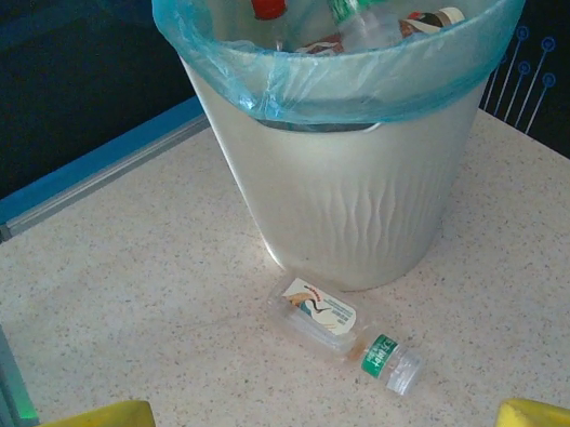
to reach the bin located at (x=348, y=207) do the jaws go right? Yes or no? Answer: Yes.
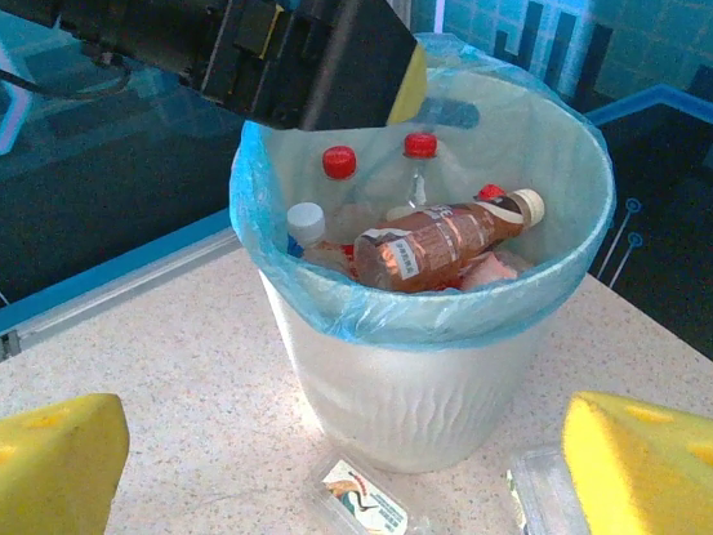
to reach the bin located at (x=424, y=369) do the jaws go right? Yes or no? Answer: Yes.
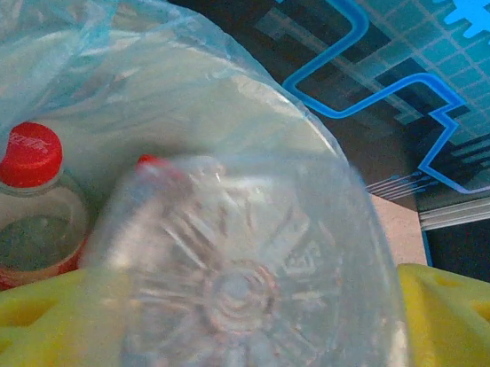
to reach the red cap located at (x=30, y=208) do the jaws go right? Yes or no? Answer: No.
